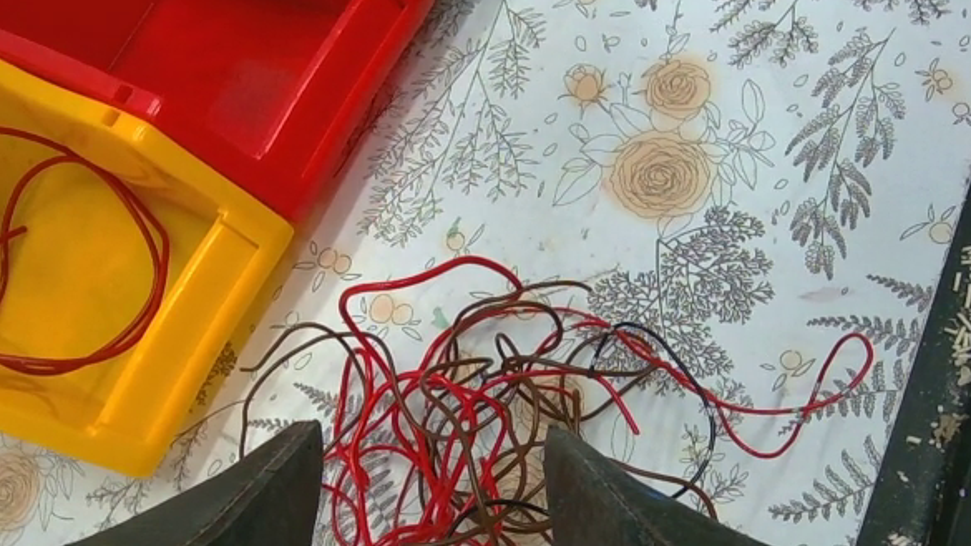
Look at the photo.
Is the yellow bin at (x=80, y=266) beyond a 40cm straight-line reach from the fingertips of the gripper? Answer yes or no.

No

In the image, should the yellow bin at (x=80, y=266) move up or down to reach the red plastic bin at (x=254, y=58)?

Up

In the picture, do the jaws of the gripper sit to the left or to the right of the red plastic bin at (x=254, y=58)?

Right

